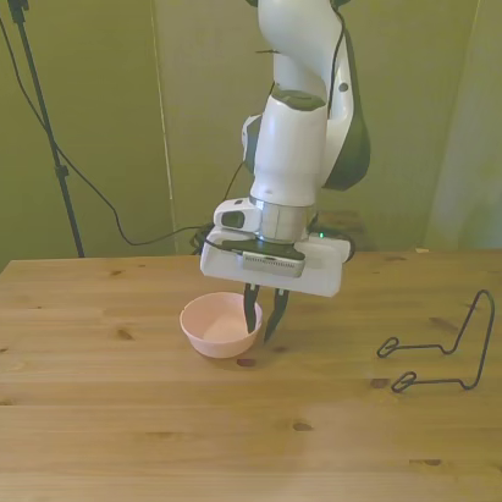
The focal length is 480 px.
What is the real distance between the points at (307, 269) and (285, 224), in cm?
8.0
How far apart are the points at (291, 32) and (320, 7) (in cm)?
5.1
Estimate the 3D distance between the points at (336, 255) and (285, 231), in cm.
8.1
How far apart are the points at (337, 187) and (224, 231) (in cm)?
18.3
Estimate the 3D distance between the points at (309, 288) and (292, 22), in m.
0.389
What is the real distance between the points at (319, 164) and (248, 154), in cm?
10.3
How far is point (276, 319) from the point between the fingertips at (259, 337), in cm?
4.7
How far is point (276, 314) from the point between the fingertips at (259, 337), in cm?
5.4
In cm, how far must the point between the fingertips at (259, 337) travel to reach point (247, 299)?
7.0
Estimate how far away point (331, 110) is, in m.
0.727
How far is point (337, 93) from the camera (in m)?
0.701
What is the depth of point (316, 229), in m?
0.648
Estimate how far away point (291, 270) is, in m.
0.664
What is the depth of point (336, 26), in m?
0.705
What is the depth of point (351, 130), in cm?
66.6
